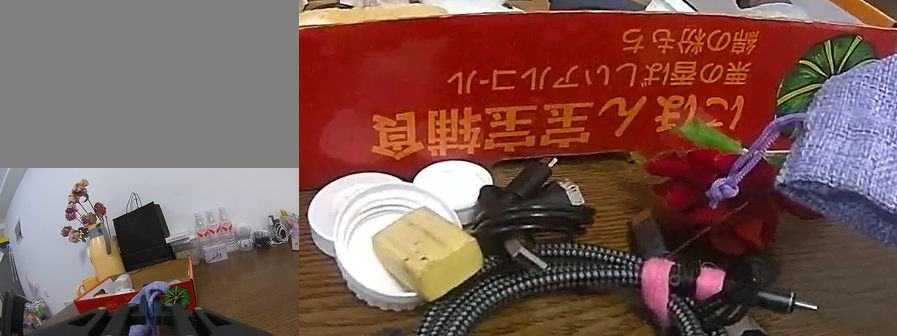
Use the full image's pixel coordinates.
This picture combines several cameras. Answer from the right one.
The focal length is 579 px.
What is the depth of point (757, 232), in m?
0.19
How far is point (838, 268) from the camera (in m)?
0.21
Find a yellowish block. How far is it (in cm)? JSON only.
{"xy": [427, 258], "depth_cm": 15.9}
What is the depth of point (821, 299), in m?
0.19
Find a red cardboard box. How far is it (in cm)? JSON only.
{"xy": [438, 113], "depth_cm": 20.7}
